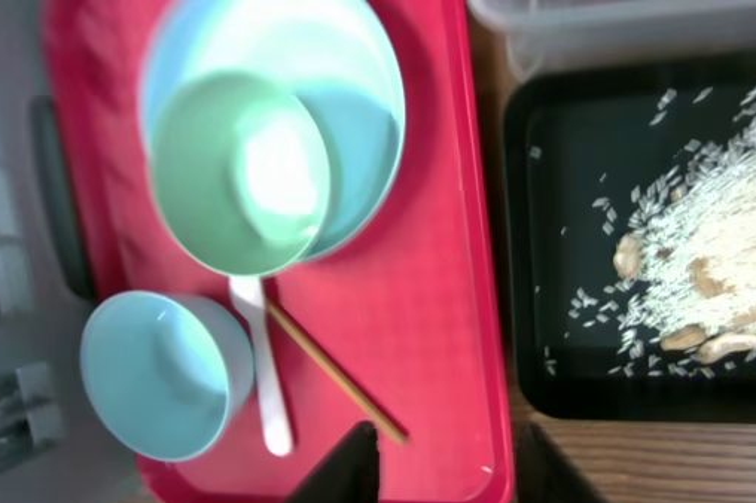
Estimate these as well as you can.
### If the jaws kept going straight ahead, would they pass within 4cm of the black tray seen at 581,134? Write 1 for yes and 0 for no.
0

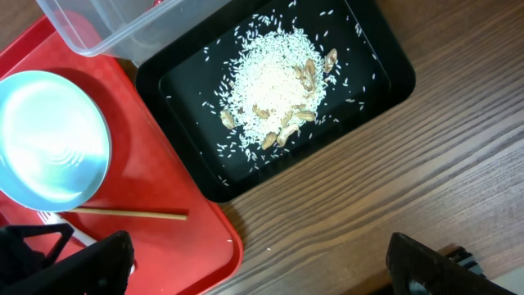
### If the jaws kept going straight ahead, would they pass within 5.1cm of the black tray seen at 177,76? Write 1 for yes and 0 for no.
0

